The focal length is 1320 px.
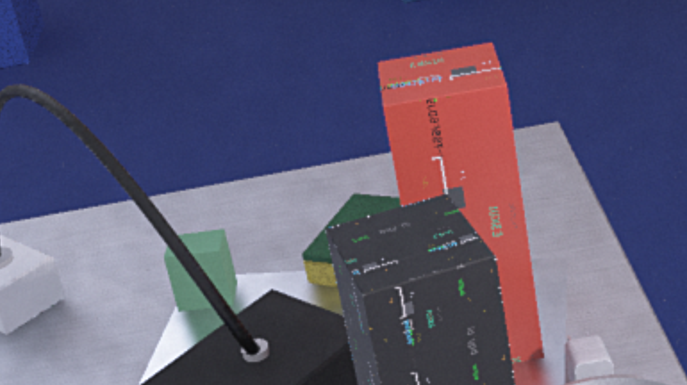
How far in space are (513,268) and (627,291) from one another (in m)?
0.127

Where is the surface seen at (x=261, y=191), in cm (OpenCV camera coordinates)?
(-7.3, -0.1, 116.7)

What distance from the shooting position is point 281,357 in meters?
0.830

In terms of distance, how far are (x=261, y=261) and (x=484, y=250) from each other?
433mm

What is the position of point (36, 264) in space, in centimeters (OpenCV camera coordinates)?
(-24.3, 5.7, 103.6)

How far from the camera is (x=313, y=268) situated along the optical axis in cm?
100.8

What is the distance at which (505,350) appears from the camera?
673mm

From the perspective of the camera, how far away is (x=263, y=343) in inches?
32.99

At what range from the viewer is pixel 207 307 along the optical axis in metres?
1.014

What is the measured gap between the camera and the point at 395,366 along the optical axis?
65.9cm

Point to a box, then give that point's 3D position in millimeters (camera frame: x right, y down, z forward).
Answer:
[466, 163], at (76, -18, 819)

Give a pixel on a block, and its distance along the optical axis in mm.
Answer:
(211, 261), 993 mm

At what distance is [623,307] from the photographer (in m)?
0.927

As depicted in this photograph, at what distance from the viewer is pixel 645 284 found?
7.034 feet
